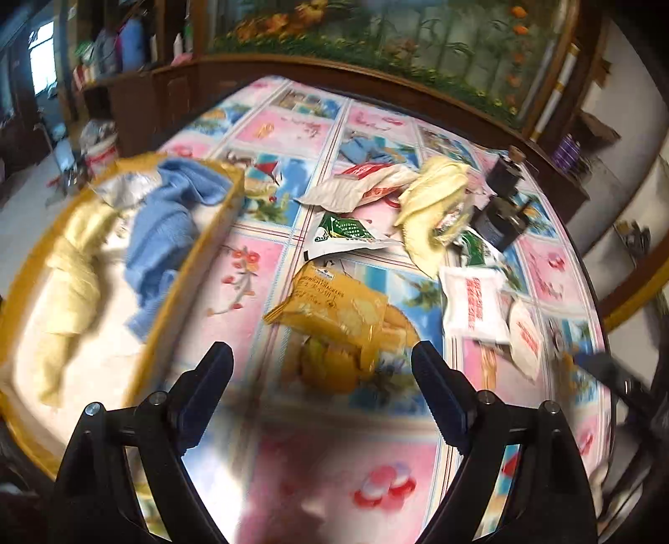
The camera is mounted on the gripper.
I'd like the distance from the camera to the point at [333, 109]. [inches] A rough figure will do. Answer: Around 17 inches.
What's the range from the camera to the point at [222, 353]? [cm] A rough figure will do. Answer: The point at [222, 353] sits about 10 centimetres away.
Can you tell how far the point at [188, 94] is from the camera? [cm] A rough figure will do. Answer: About 101 centimetres.
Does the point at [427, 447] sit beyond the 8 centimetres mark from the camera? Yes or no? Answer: Yes
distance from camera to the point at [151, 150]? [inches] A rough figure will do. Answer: That's 11 inches.
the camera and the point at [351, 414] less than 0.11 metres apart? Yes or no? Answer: No
